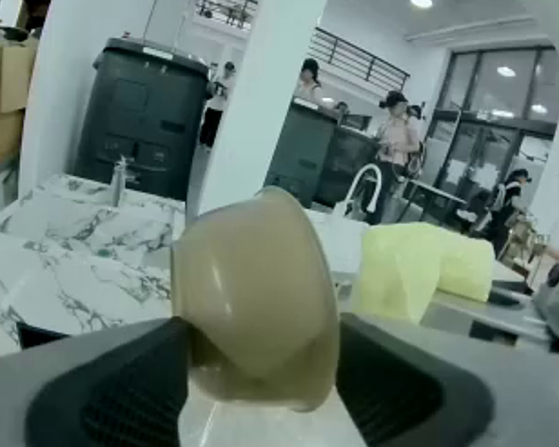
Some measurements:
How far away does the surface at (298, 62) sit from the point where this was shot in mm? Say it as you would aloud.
eight hundred seventy-seven millimetres
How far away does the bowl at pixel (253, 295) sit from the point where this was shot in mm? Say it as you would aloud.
one hundred seven millimetres
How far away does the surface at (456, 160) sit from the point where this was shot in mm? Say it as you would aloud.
five thousand eight hundred ninety-five millimetres
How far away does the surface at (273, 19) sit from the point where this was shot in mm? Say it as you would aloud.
seven hundred eighty-seven millimetres
